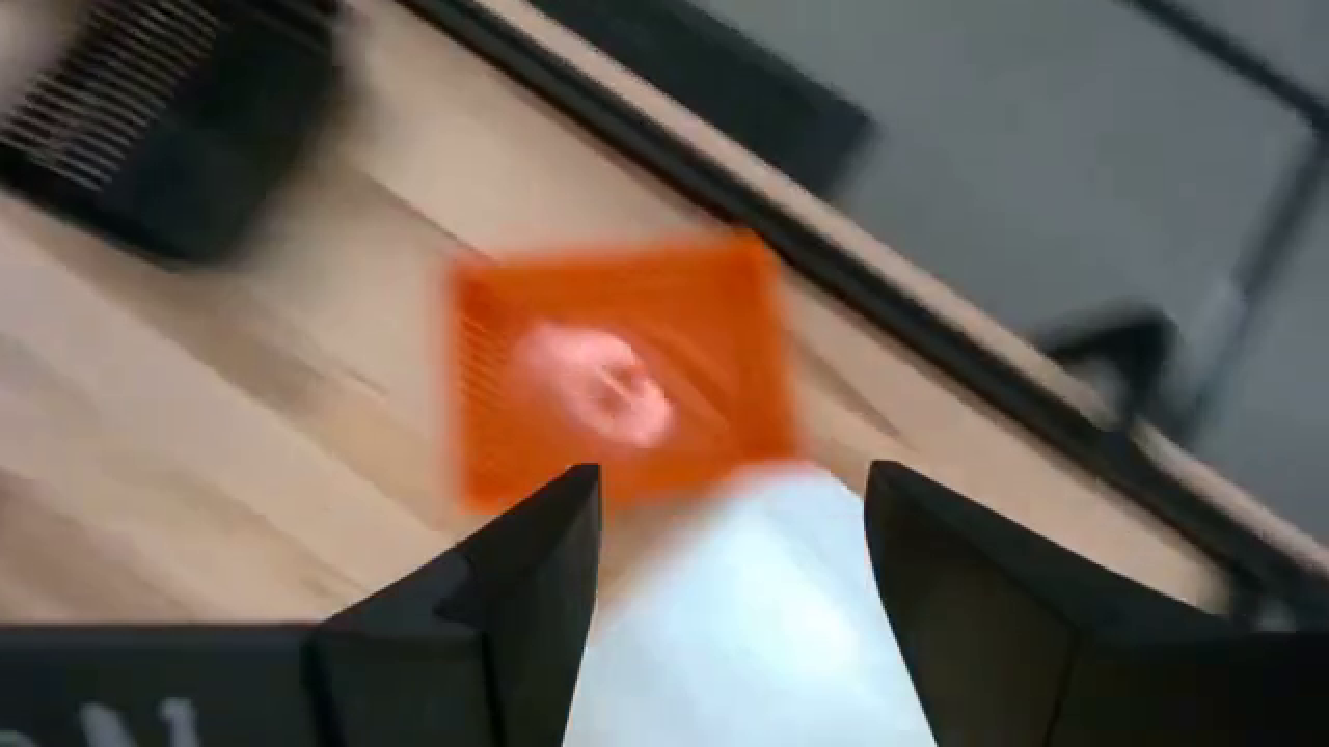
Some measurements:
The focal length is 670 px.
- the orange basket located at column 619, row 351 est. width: 6.4 in
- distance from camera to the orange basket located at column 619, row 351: 14.4 in
